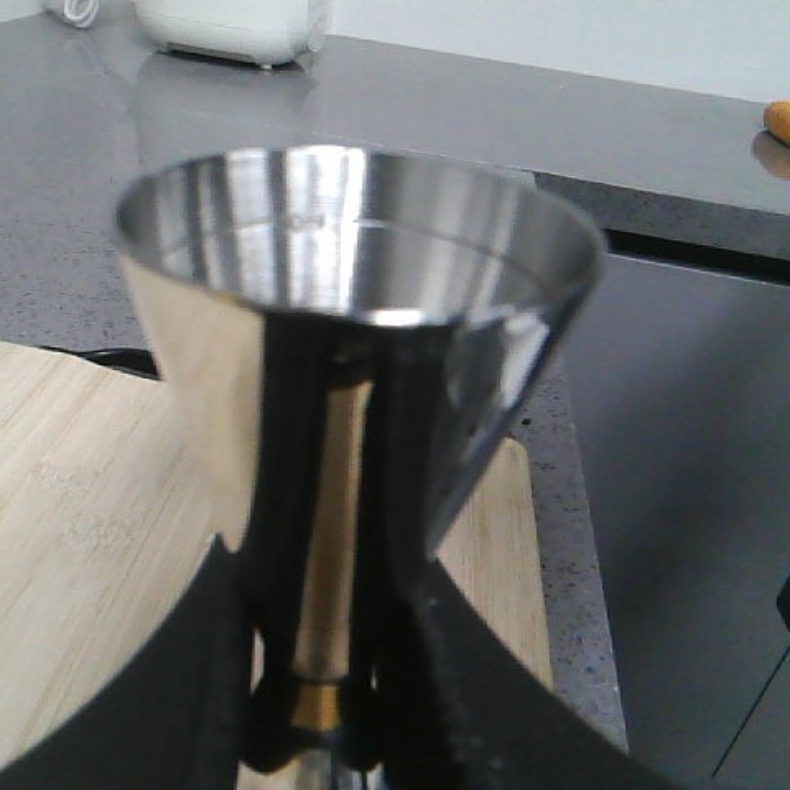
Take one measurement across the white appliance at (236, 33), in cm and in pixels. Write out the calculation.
True size: about 20.4 cm
Edge pixels: (148, 33), (323, 33)
Apparent size = 323 - 148 = 175 px
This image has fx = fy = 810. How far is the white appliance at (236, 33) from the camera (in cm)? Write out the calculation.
Depth = focal length * true size / apparent size = 810 * 20.4 / 175 = 94.4 cm
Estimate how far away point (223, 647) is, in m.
0.076
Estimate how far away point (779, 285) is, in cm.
71.4
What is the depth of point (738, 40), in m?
1.145
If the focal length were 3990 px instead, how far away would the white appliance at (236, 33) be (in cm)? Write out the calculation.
Depth = focal length * true size / apparent size = 3990 * 20.4 / 175 = 465.1 cm
